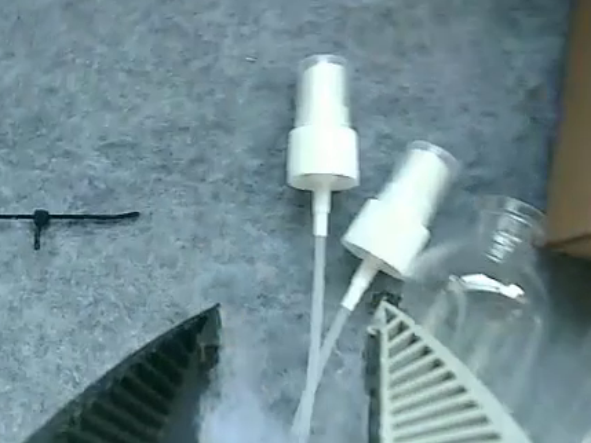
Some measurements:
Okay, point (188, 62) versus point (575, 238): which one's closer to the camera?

Point (575, 238)

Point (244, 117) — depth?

21.7 cm

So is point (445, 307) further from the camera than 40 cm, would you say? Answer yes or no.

No

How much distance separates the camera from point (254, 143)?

21.6 cm

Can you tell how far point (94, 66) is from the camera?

21.9 cm

